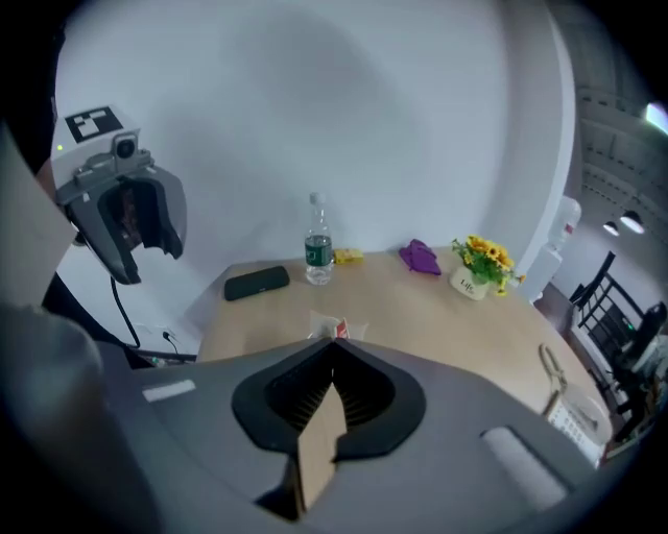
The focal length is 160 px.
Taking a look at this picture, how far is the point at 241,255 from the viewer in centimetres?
46.7

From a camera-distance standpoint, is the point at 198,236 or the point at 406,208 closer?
the point at 198,236

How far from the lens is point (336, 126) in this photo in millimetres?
330

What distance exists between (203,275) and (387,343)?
0.61 metres

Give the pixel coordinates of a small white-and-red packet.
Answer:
[337, 330]

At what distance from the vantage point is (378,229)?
53.8cm

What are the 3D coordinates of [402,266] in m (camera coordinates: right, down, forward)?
(0.230, 0.009, 0.511)

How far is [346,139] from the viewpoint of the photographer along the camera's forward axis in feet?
1.16

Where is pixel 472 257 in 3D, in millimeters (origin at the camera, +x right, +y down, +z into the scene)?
(354, -18, 331)

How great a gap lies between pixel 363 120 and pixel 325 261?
15.44 inches

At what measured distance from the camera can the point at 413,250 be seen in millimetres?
514

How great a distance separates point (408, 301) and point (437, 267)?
0.652 feet

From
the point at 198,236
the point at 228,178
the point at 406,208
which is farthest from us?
the point at 406,208

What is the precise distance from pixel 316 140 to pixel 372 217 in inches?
11.28

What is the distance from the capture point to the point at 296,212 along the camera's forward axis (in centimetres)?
44.0

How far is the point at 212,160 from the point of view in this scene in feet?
0.97

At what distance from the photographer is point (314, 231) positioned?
0.35 meters

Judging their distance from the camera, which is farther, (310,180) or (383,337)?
(310,180)
